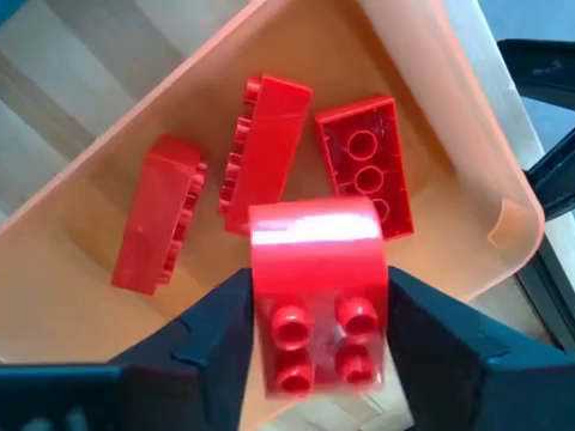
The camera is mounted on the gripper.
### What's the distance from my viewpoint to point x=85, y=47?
Approximately 16 cm.

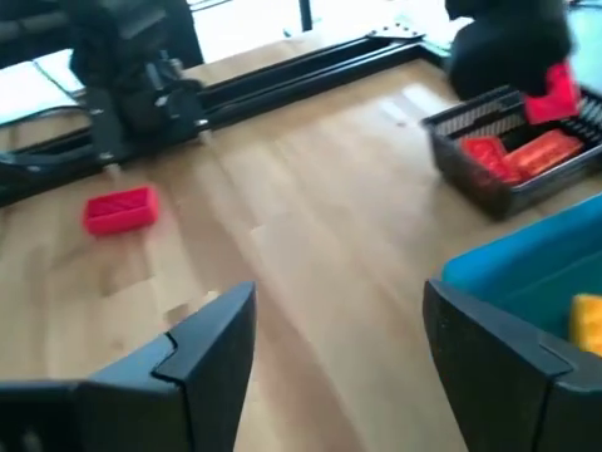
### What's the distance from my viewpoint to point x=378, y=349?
Approximately 27 cm.

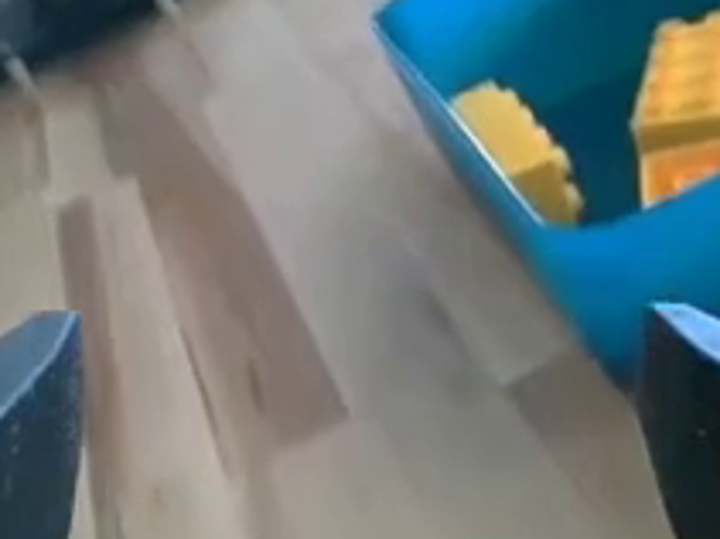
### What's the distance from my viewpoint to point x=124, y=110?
Approximately 60 cm.

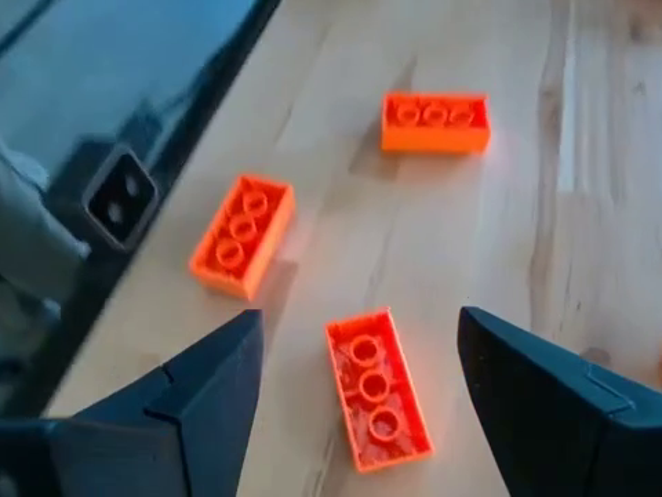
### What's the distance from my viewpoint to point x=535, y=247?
Approximately 25 cm.

